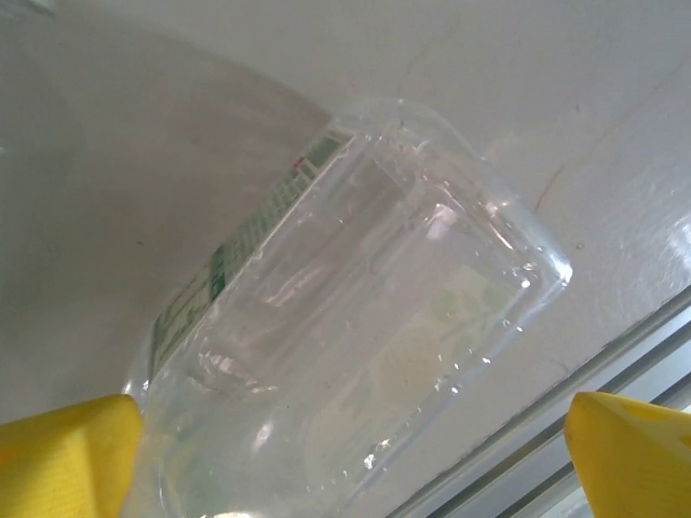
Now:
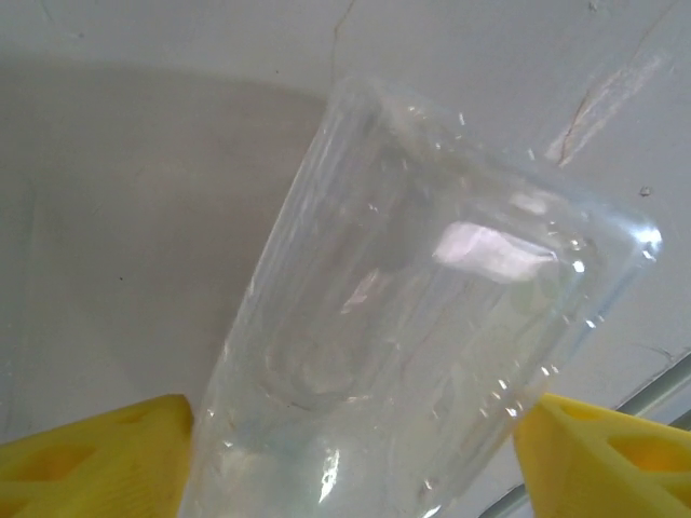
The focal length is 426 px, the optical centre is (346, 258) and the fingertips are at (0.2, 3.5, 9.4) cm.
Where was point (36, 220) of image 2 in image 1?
[70, 166]
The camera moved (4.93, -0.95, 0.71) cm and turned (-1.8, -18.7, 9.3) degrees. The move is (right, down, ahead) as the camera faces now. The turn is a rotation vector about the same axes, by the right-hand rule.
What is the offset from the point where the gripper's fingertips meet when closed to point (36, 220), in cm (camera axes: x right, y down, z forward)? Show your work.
In image 1: (70, 166)
Lens distortion: small
Corrected for the turn = (70, 166) rotated by (1.8, 18.7, -9.3) degrees = (226, 195)
Shift in x = 226 - 36 = 190 px
Pixels from centre = 226 - 346 = -120 px
Depth = (focal length × move right - pixels from centre × move ahead) / shift = (426 × 4.93 - (-120) × 0.71) / 190 = (2100.18 - (-85.2)) / 190 = 2185.38 / 190 = 11.5 cm
Right of the camera = (x - centre x) × depth / focal length = (36 - 346) × 11.5 / 426 = -8.4 cm
Down from the camera = (y - centre y) × depth / focal length = (220 - 258) × 11.5 / 426 = -1.0 cm
From the fingertips = (right, down, depth) - fingertips = (-8.4, -1.0, 11.5) - (0.2, 3.5, 9.4) = (-8.6, -4.5, 2.1) cm
Is that point where the fingertips would close? no
